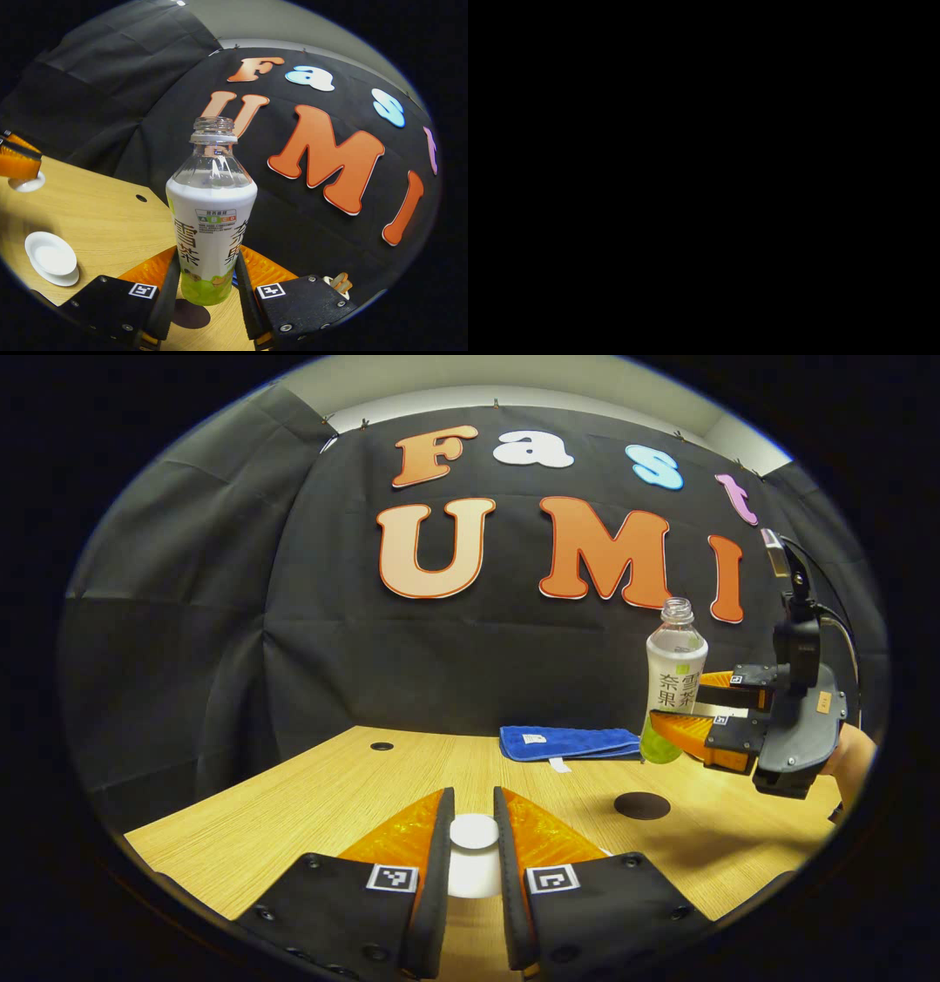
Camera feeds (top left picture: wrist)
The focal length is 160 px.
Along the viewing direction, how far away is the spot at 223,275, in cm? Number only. 10.1
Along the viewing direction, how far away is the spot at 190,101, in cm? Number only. 69.3
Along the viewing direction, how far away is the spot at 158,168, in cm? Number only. 67.2
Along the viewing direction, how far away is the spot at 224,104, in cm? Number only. 62.6
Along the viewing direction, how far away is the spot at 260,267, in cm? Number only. 10.0
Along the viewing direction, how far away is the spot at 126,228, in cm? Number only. 28.1
